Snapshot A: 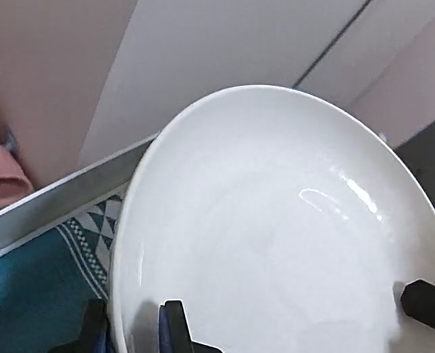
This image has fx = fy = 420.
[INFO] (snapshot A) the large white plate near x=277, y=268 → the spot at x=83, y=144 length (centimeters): 32.6
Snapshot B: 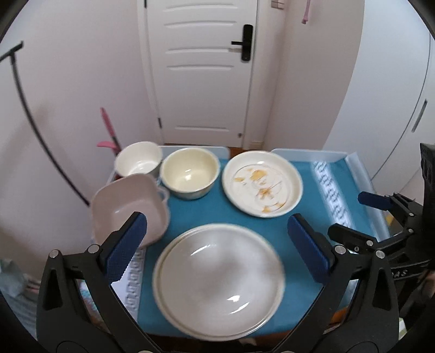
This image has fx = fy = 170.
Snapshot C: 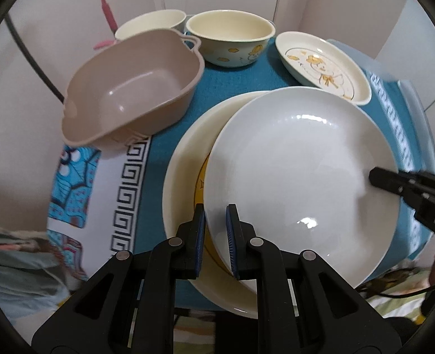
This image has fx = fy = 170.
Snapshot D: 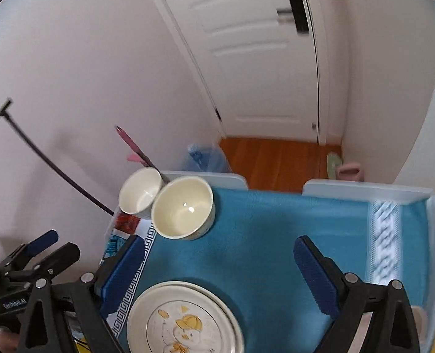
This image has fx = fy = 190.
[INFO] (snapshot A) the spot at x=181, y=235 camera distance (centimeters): 15.0
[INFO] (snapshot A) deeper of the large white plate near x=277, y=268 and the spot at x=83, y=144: spot at x=83, y=144
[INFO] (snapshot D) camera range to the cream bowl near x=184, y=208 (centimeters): 36.3
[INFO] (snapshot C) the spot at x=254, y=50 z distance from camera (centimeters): 18.8
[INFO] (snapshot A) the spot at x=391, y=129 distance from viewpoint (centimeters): 135.3
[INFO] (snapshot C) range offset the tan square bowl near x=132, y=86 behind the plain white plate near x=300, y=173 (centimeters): 4.6
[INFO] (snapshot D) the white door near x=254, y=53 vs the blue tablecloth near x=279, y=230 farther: white door
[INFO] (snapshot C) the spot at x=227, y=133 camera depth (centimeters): 13.9
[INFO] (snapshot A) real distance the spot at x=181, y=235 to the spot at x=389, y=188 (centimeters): 12.4
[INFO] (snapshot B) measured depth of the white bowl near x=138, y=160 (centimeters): 39.5
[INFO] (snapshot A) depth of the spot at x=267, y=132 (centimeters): 17.9
